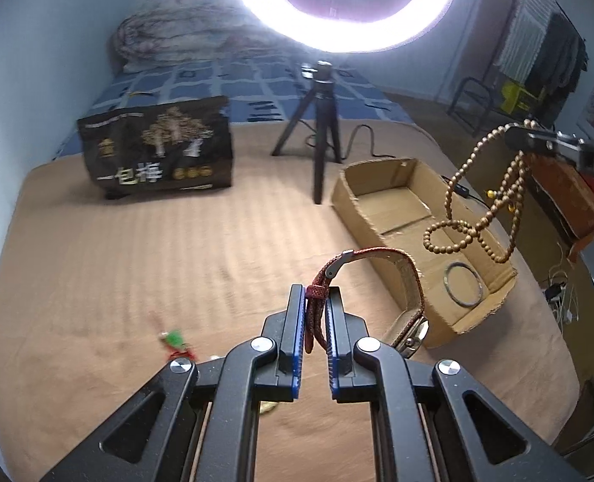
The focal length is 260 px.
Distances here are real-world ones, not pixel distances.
[INFO] distance from pixel column 244, row 100 to pixel column 274, row 449: 71.3 centimeters
[INFO] z offset pixel column 456, row 170 from pixel column 274, row 449: 33.2 centimeters
[INFO] camera-to-pixel column 244, row 100 distance: 60.8 centimeters
